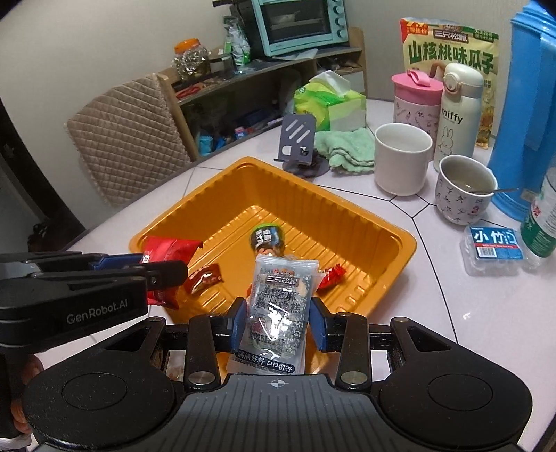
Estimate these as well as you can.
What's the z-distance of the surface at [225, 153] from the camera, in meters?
roughly 0.53 m
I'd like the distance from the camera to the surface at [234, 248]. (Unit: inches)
roughly 14 in
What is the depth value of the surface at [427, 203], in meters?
roughly 0.33 m
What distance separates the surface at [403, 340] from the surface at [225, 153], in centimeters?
roughly 53 cm
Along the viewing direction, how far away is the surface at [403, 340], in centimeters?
roughly 7 cm
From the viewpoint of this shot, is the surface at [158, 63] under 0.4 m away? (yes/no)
no
